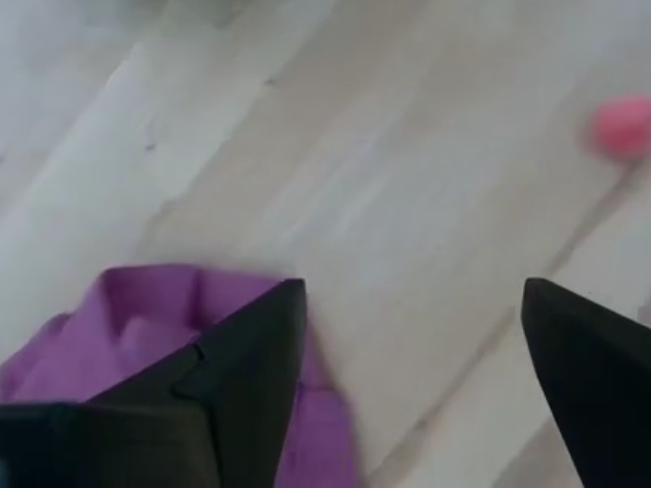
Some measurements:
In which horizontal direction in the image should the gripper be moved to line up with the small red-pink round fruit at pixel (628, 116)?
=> right
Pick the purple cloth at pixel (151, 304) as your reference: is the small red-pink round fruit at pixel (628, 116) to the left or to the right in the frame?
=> right
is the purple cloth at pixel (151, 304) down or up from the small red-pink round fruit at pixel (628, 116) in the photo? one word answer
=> down
